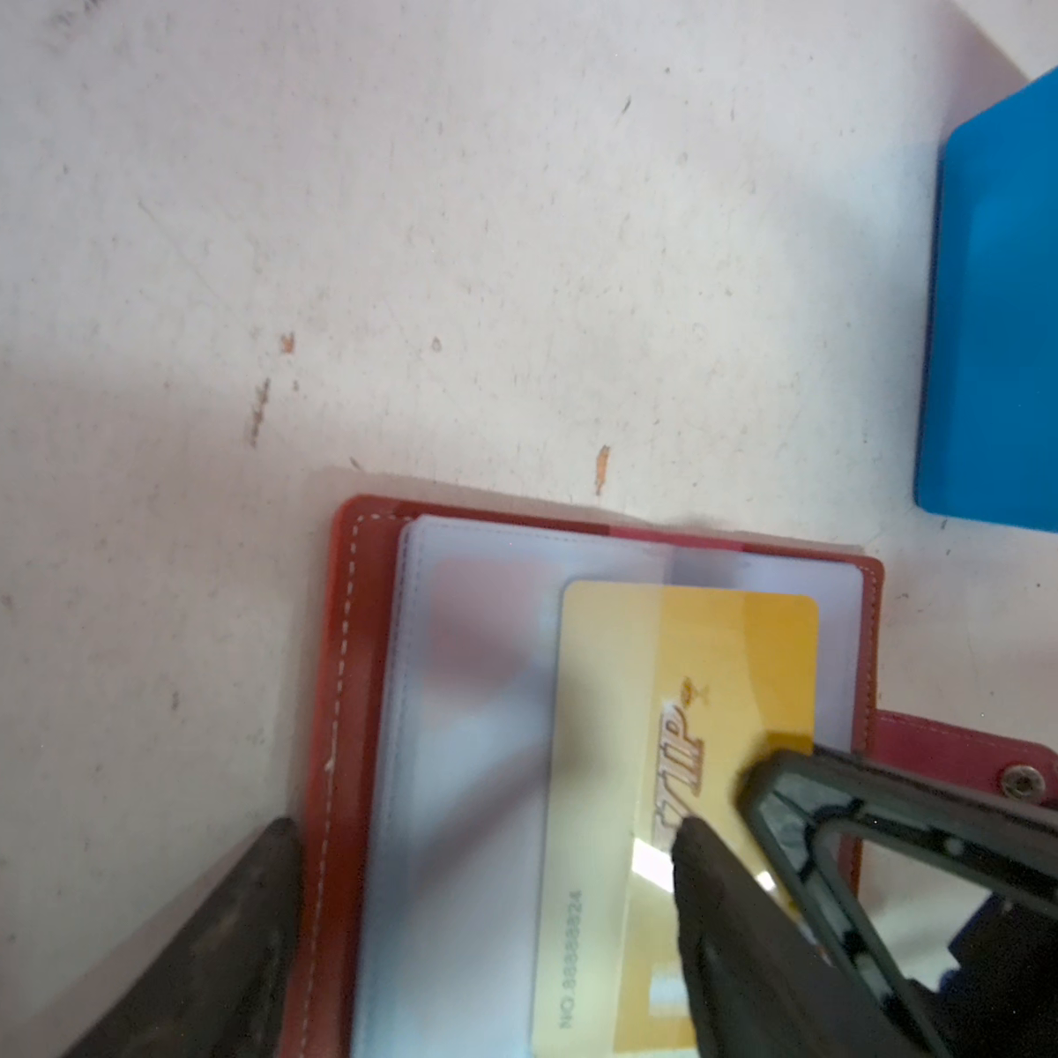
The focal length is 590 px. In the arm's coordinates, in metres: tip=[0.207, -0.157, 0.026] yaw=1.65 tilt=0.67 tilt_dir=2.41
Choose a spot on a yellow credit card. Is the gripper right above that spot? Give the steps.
Yellow credit card: pixel (692, 659)
Where the gripper would land: (465, 841)
Offset right in the picture ≈ 0.045 m
Offset up in the picture ≈ 0.025 m
Picture right, in the arm's axes = (cos(yaw), sin(yaw)) = (cos(1.65), sin(1.65)) = (-0.079, 0.997)
Picture up, in the arm's axes = (-sin(yaw), cos(yaw)) = (-0.997, -0.079)
Move = offset right * picture right + offset up * picture up = 0.045 * (-0.079, 0.997) + 0.025 * (-0.997, -0.079) = (-0.028, 0.043) m
New position = tip + move = (0.207, -0.157) + (-0.028, 0.043) = (0.179, -0.114) m
Distance to move = sqrt((-0.028)^2 + 0.043^2) = 0.051 m
Lined up (within 0.02 m)? 0.051 >= 0.02, so no
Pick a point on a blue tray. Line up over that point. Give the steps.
Blue tray: pixel (1011, 320)
Where the gripper would land: (465, 841)
Offset right in the picture ≈ 0.161 m
Offset up in the picture ≈ 0.100 m
Picture right, in the arm's axes = (cos(yaw), sin(yaw)) = (cos(1.65), sin(1.65)) = (-0.079, 0.997)
Picture up, in the arm's axes = (-sin(yaw), cos(yaw)) = (-0.997, -0.079)
Move = offset right * picture right + offset up * picture up = 0.161 * (-0.079, 0.997) + 0.100 * (-0.997, -0.079) = (-0.112, 0.153) m
New position = tip + move = (0.207, -0.157) + (-0.112, 0.153) = (0.095, -0.004) m
Distance to move = sqrt((-0.112)^2 + 0.153^2) = 0.190 m
Lined up already (within 0.02 m)? 0.190 >= 0.02, so no
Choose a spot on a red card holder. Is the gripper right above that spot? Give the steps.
Red card holder: pixel (348, 697)
Where the gripper would land: (465, 841)
Offset right in the picture ≈ -0.017 m
Offset up in the picture ≈ 0.023 m
Picture right, in the arm's axes = (cos(yaw), sin(yaw)) = (cos(1.65), sin(1.65)) = (-0.079, 0.997)
Picture up, in the arm's axes = (-sin(yaw), cos(yaw)) = (-0.997, -0.079)
Move = offset right * picture right + offset up * picture up = -0.017 * (-0.079, 0.997) + 0.023 * (-0.997, -0.079) = (-0.022, -0.019) m
New position = tip + move = (0.207, -0.157) + (-0.022, -0.019) = (0.185, -0.176) m
Distance to move = sqrt((-0.022)^2 + (-0.019)^2) = 0.029 m
Lined up (within 0.02 m)? 0.029 >= 0.02, so no
